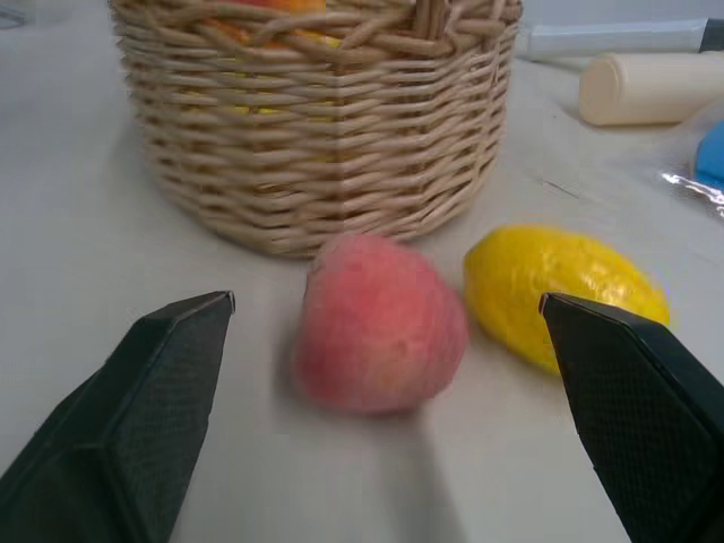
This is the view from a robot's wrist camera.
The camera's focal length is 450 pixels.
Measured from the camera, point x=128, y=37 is 7.2 inches away.
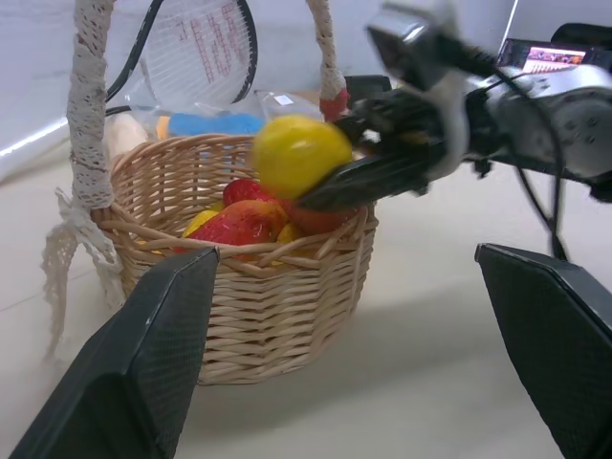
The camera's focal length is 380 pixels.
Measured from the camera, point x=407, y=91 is 8.8 inches away.
